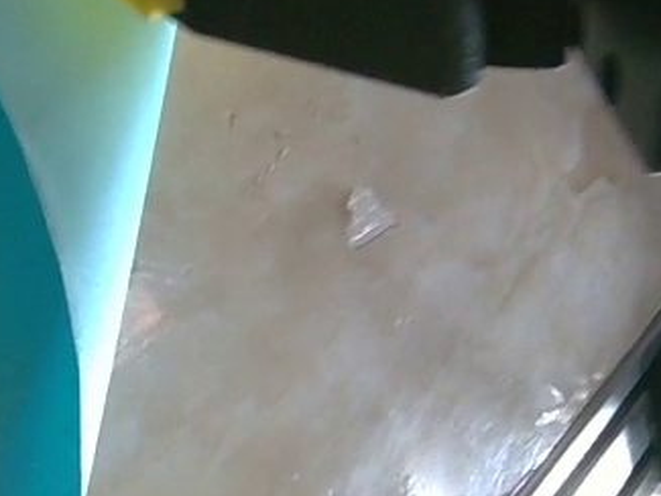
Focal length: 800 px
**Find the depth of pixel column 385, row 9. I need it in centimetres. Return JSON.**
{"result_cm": 9.2}

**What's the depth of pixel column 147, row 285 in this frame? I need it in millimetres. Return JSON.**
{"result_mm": 134}

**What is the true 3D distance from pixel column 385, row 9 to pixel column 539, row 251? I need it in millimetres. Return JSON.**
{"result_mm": 152}

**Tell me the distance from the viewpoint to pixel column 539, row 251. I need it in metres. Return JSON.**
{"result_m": 0.232}

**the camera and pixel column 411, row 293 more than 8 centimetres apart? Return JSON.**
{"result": true}

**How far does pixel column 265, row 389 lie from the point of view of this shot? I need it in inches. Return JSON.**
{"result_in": 6.2}

